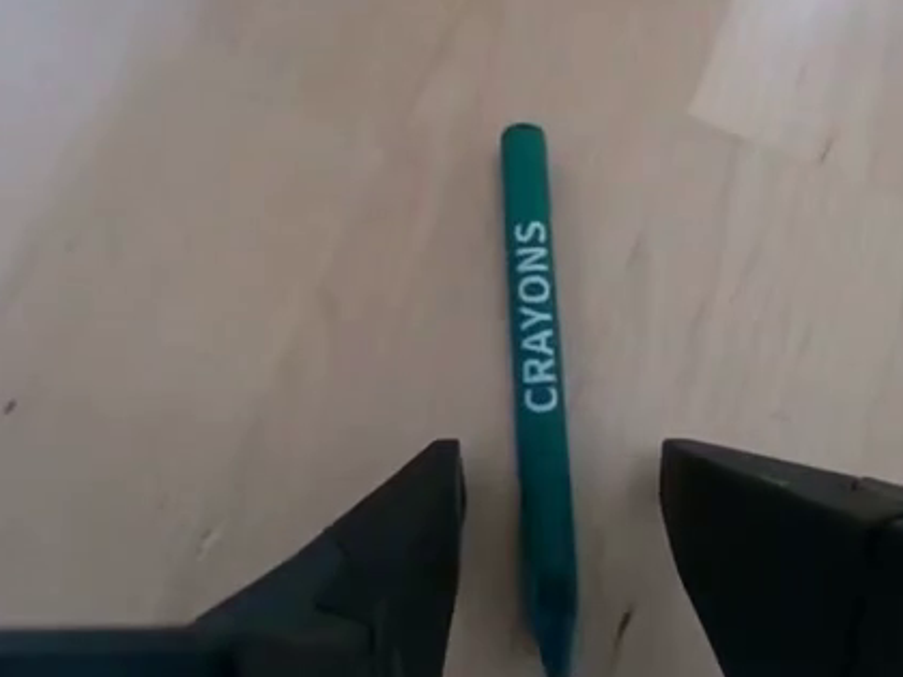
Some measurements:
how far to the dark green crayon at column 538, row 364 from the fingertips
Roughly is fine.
approx. 2 cm
